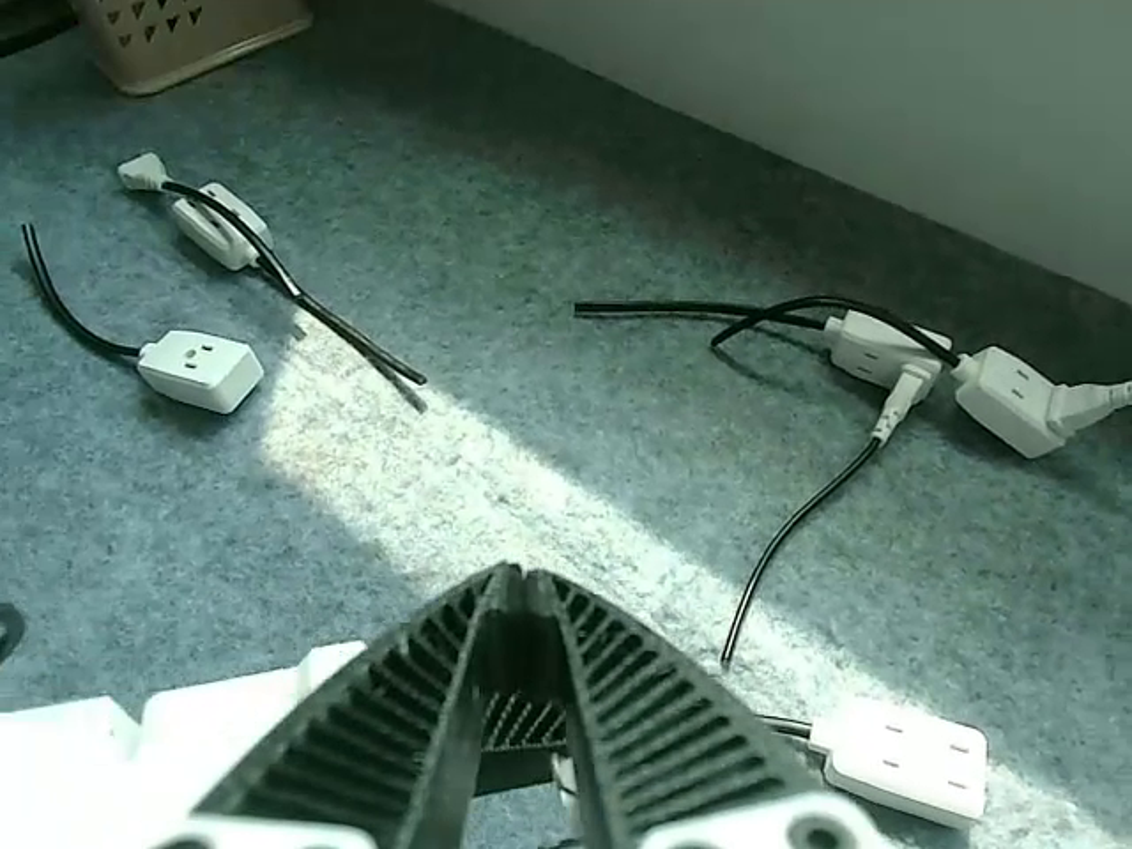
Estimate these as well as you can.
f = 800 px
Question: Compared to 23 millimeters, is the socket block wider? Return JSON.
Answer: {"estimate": true}

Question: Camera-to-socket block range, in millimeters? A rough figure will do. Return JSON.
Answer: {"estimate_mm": 280}

